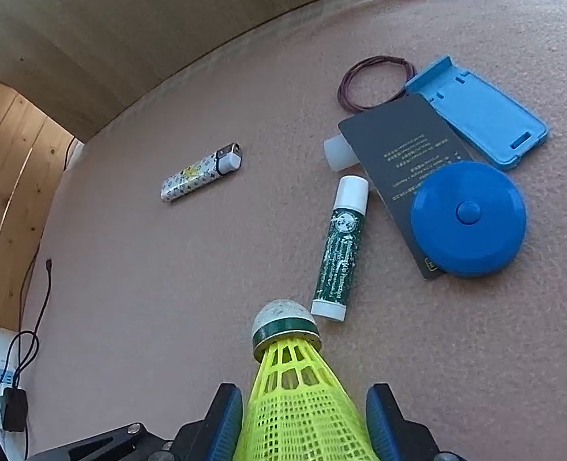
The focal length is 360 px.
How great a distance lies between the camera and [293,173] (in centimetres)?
21.6

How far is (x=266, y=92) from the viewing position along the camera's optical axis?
271 millimetres

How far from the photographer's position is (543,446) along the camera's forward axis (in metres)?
0.087

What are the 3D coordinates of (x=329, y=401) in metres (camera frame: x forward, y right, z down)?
(0.096, 0.014, 0.050)

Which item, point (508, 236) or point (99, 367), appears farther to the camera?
point (99, 367)

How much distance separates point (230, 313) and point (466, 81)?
0.189m

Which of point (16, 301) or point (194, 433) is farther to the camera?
point (16, 301)

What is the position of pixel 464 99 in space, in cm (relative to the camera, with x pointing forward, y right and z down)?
(16.1, 9.1, -7.3)

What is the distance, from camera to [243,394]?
0.177m

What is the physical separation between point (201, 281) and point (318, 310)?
0.103 m

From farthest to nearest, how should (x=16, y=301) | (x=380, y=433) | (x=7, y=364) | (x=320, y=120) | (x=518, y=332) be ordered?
(x=16, y=301) → (x=7, y=364) → (x=320, y=120) → (x=518, y=332) → (x=380, y=433)

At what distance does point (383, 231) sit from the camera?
0.543ft

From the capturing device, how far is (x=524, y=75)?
0.490ft

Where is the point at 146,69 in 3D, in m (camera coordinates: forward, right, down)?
(0.421, -0.181, -0.223)

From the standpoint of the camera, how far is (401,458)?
0.067 metres

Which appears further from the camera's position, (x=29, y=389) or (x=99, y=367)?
(x=29, y=389)

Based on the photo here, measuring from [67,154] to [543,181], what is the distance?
0.758 meters

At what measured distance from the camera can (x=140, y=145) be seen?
0.391m

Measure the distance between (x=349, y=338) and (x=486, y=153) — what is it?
10.9 cm

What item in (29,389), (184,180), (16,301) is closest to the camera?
(184,180)

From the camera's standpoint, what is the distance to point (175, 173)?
30.8 cm

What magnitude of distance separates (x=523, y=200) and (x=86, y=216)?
47.2 centimetres

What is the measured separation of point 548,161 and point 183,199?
0.825ft
